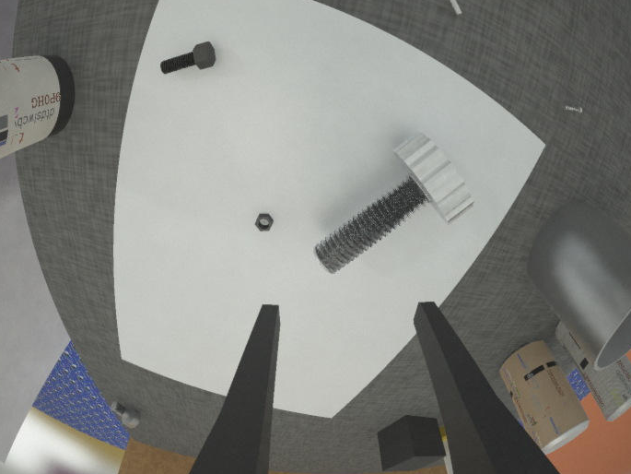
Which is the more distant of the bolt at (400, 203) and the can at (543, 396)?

the can

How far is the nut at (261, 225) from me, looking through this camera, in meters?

~0.179 meters

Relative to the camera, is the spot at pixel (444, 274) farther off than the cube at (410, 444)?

no

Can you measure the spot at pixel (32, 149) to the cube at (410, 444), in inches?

~18.8 inches

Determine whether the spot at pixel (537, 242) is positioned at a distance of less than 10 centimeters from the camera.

no

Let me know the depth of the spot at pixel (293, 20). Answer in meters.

~0.122 meters

